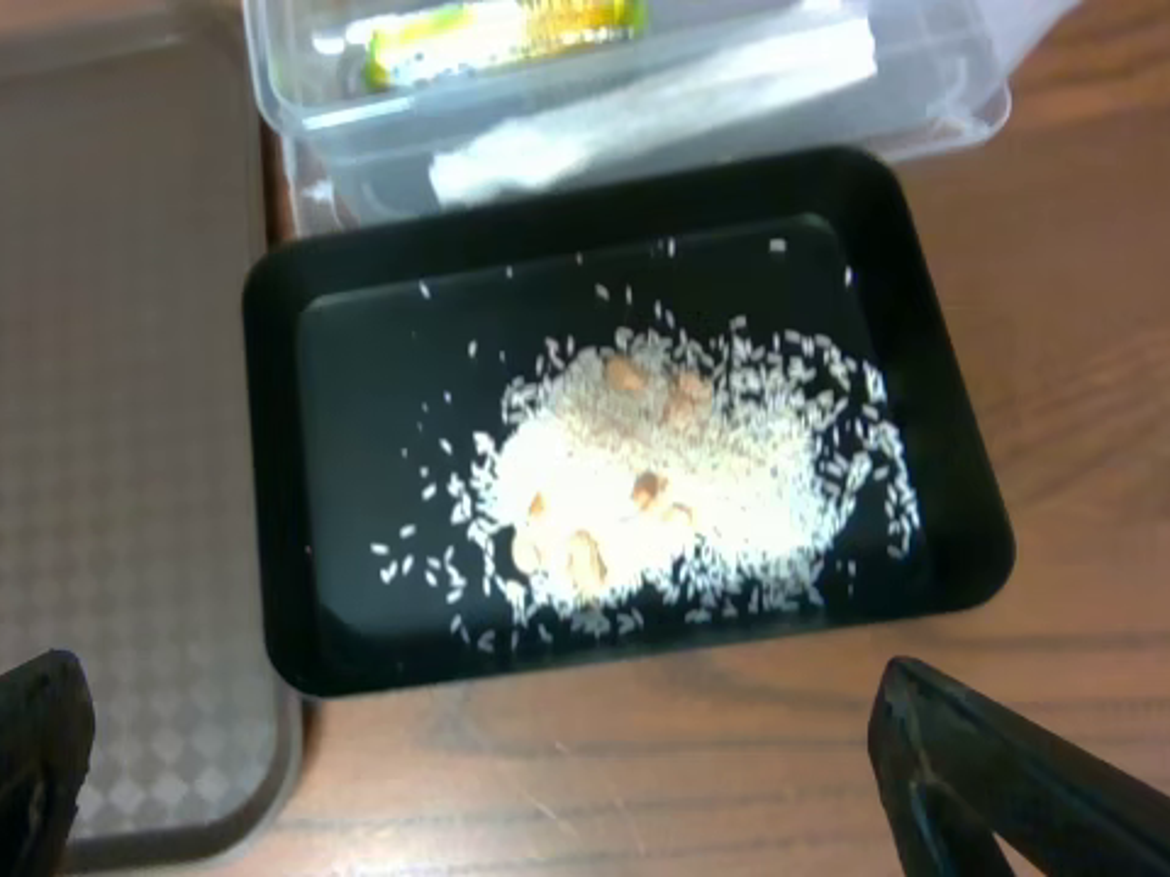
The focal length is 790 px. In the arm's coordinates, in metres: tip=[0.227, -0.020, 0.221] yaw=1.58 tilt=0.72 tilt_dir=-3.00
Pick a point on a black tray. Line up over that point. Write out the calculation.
Black tray: at (357, 344)
Going straight down, the gripper lands at: (537, 683)
Offset right in the picture ~ -0.079 m
Offset up in the picture ~ 0.147 m
Picture right, in the arm's axes = (cos(yaw), sin(yaw)) = (cos(1.58), sin(1.58)) = (-0.009, 1.000)
Picture up, in the arm's axes = (-sin(yaw), cos(yaw)) = (-1.000, -0.009)
Move = offset right * picture right + offset up * picture up = -0.079 * (-0.009, 1.000) + 0.147 * (-1.000, -0.009) = (-0.146, -0.080) m
New position = tip + move = (0.227, -0.020) + (-0.146, -0.080) = (0.081, -0.100) m
Length of the move = sqrt((-0.146)**2 + (-0.080)**2) = 0.166 m
Lined up before the move (within 0.02 m)? 0.166 >= 0.02, so no
